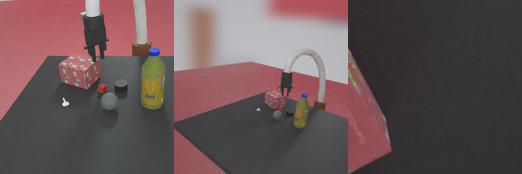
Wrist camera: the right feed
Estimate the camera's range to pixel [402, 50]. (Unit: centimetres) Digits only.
22.5
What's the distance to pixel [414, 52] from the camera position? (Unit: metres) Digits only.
0.226
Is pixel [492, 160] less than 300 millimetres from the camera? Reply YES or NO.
YES.
